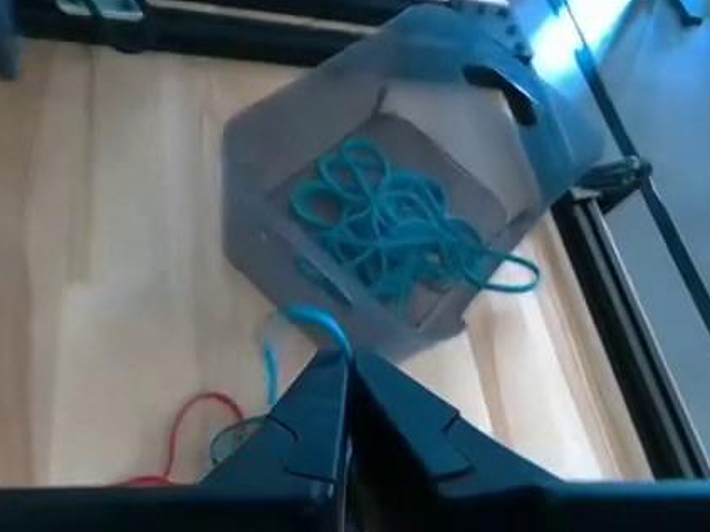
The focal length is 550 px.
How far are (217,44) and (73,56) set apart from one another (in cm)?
9.3

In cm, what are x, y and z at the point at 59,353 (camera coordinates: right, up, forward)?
(-13.9, -4.1, 24.3)

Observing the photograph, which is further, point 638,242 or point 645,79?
point 645,79

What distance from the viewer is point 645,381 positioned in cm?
33.4

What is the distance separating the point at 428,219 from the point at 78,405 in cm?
21.7

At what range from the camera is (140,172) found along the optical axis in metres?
0.305

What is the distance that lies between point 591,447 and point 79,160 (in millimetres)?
332

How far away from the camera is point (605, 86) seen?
7.155 feet

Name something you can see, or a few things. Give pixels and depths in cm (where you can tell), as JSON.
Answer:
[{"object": "thin blue rubber band", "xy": [294, 348]}, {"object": "grey basket", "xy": [400, 195], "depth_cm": 34.0}]

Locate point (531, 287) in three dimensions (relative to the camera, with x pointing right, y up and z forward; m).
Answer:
(0.111, -0.014, 0.358)

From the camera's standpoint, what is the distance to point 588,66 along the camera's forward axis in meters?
2.228

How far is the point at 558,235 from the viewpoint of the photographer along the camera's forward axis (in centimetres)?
39.3

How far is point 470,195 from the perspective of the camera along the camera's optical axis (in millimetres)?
379

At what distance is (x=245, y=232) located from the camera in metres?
0.265

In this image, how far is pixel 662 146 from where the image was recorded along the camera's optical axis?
6.895 feet

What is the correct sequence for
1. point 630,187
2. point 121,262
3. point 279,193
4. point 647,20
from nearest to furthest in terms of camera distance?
point 121,262 → point 279,193 → point 630,187 → point 647,20

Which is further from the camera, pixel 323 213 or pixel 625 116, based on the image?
pixel 625 116

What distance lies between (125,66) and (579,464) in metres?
0.363
